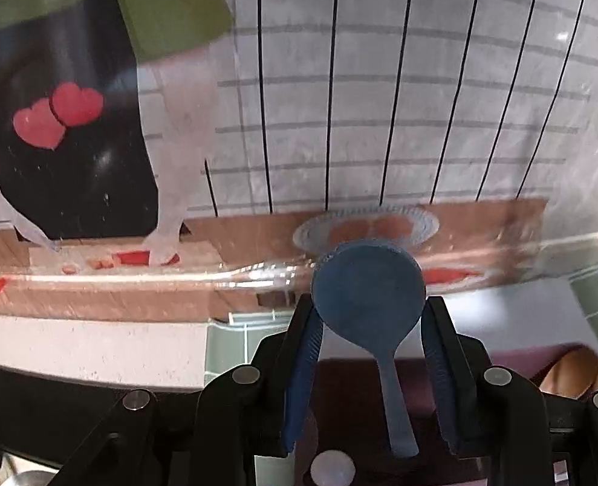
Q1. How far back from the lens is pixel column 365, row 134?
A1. About 22.7 cm.

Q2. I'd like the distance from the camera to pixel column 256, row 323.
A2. The depth is 33.6 cm.

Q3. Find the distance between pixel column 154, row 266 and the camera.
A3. It's 30.6 cm away.

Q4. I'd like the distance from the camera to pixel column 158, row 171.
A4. About 23.9 cm.

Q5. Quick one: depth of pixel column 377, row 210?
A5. I'd estimate 27.4 cm.

